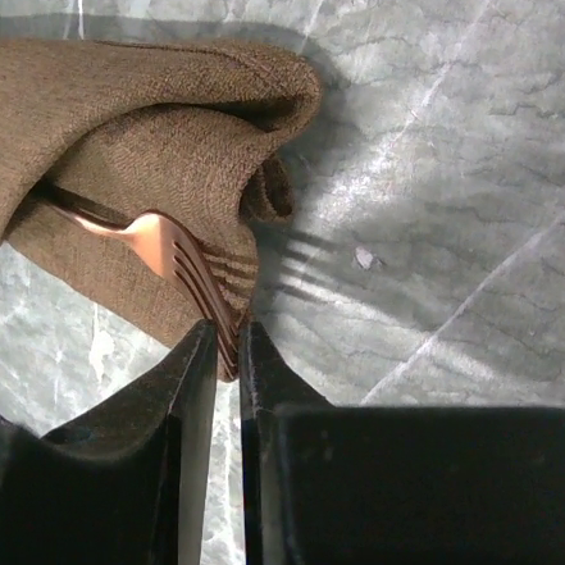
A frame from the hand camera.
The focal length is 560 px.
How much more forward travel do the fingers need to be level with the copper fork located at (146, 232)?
3.3 centimeters
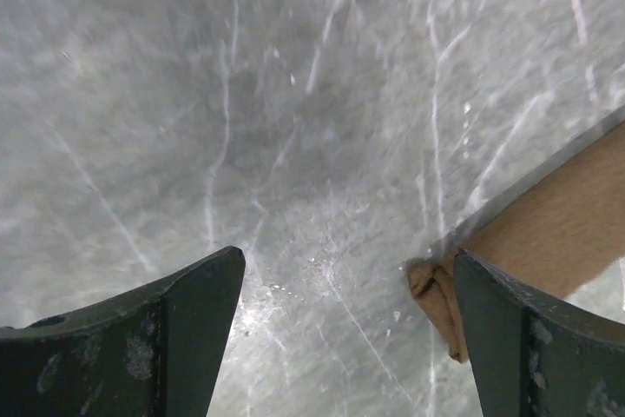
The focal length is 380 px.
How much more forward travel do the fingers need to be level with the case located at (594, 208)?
8.0 centimeters
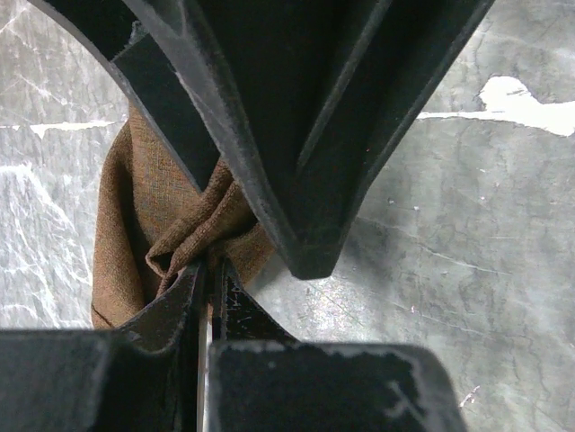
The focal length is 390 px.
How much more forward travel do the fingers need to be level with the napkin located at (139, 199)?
5.3 centimeters
